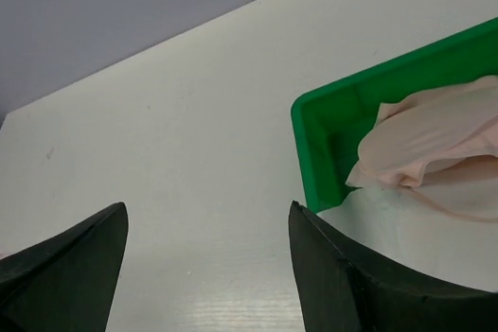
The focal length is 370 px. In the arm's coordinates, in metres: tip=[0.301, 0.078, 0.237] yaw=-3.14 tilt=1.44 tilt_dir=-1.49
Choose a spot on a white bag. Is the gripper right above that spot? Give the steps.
White bag: pixel (430, 135)
Spot straight below the gripper: (359, 307)
Error right in the picture: about 0.090 m
Error up in the picture: about 0.117 m
Picture right, in the arm's axes = (cos(yaw), sin(yaw)) = (cos(-3.14), sin(-3.14)) = (-1.000, -0.002)
Picture up, in the arm's axes = (-sin(yaw), cos(yaw)) = (0.002, -1.000)
Move = error right * picture right + error up * picture up = 0.090 * (-1.000, -0.002) + 0.117 * (0.002, -1.000) = (-0.090, -0.117) m
Goal = tip + move = (0.301, 0.078) + (-0.090, -0.117) = (0.211, -0.039) m
Distance to move = sqrt((-0.090)^2 + (-0.117)^2) = 0.148 m
Lined up (within 0.02 m)? 0.148 >= 0.02, so no
